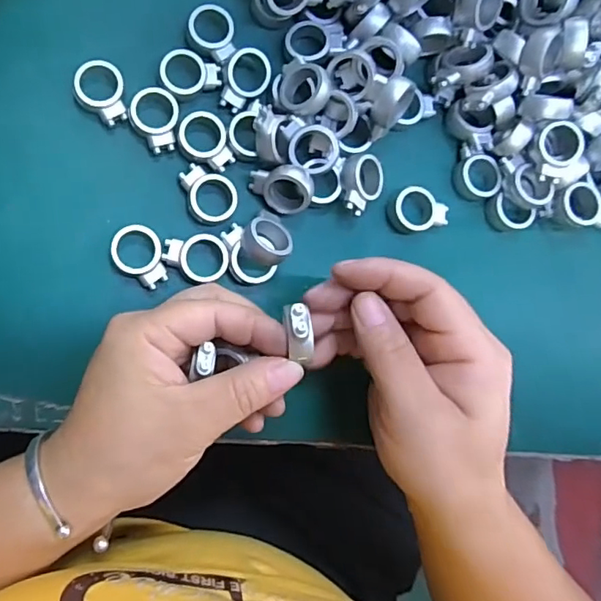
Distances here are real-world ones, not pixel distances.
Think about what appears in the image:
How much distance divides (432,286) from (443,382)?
0.041 meters

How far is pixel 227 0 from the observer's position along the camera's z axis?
272 millimetres

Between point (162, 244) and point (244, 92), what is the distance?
0.314 feet

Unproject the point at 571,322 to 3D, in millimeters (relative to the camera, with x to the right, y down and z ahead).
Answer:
(157, 10, 360)

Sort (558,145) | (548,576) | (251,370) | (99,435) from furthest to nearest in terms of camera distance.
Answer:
1. (558,145)
2. (548,576)
3. (251,370)
4. (99,435)

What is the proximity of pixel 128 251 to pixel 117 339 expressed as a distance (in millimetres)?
63

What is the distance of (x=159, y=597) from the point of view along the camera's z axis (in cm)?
21.3

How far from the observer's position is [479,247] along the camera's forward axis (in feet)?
1.104

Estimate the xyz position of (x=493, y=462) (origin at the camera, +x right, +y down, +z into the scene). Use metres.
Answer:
(0.074, 0.065, 0.240)

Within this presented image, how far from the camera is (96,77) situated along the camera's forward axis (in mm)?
243

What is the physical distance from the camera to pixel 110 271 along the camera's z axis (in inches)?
9.85

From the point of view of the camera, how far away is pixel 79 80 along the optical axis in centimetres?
23.9

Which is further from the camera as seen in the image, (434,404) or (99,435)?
(434,404)

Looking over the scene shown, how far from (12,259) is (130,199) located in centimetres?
6.9

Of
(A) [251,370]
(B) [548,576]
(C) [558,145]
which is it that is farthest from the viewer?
(C) [558,145]

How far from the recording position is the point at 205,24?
267 millimetres

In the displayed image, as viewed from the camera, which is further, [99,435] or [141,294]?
[141,294]

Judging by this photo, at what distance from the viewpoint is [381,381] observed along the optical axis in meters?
0.237

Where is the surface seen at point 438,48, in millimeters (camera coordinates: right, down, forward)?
(76, -151, 318)

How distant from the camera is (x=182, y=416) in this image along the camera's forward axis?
20.0 cm

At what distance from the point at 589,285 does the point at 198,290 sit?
0.826 ft

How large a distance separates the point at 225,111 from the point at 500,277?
194mm

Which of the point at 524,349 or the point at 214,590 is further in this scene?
the point at 524,349
